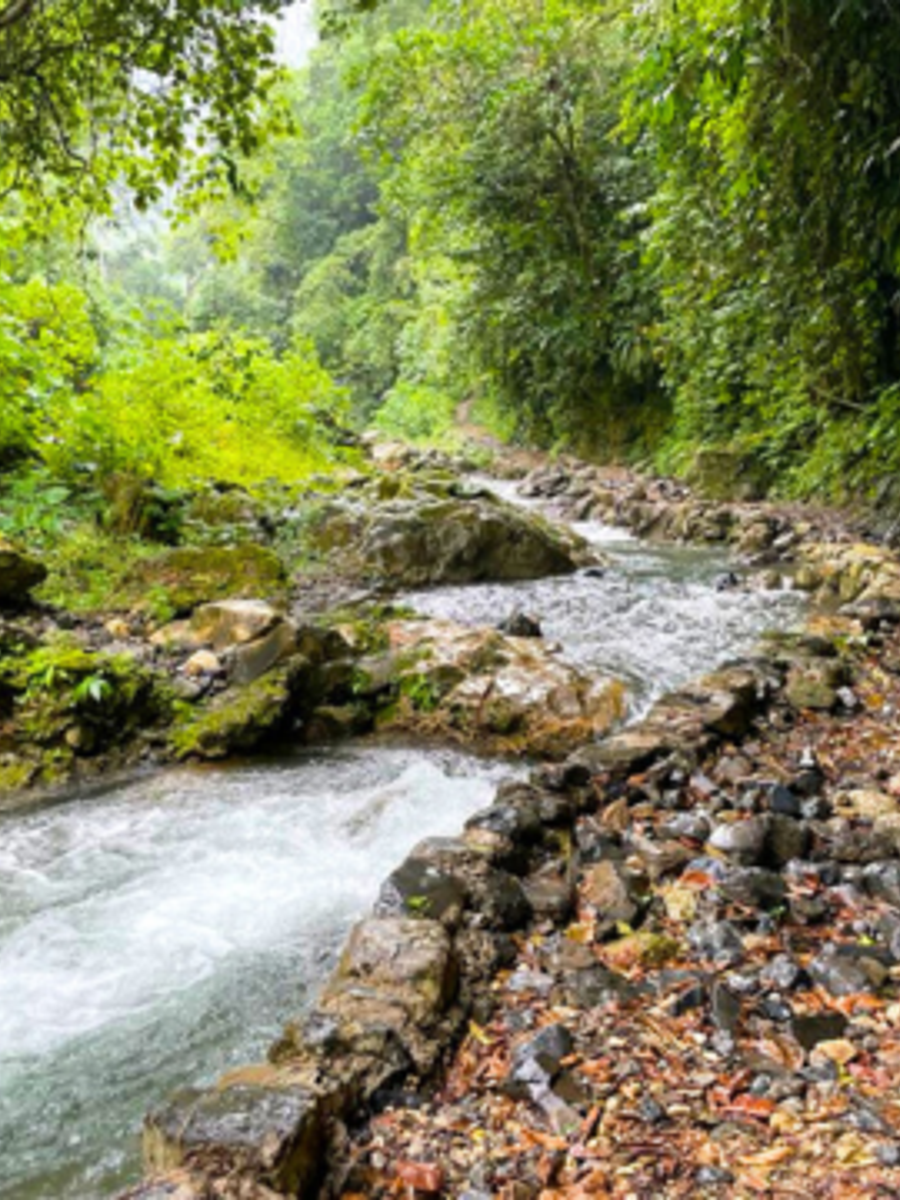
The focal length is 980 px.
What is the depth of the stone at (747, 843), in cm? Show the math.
Edges: (707, 840), (776, 840)
Actual span ≈ 24.3 cm
Span in pixels = 776 − 707 = 69 px
Distance = focal length × actual span ÷ span in pixels = 980 × 24.3 ÷ 69 = 345.1 cm
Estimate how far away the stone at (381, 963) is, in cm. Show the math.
Edges: (323, 987), (457, 986)
Actual span ≈ 37.1 cm
Span in pixels = √((457 − 323)² + (987 − 986)²) = 134 px
Distance = focal length × actual span ÷ span in pixels = 980 × 37.1 ÷ 134 = 271.3 cm
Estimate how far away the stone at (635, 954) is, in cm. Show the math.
Edges: (601, 956), (680, 946)
Actual span ≈ 23.0 cm
Span in pixels = √((680 − 601)² + (956 − 946)²) = 80 px
Distance = focal length × actual span ÷ span in pixels = 980 × 23.0 ÷ 80 = 281.8 cm
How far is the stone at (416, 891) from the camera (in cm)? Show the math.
Edges: (383, 883), (468, 899)
Actual span ≈ 27.6 cm
Span in pixels = √((468 − 383)² + (899 − 883)²) = 86 px
Distance = focal length × actual span ÷ span in pixels = 980 × 27.6 ÷ 86 = 314.5 cm
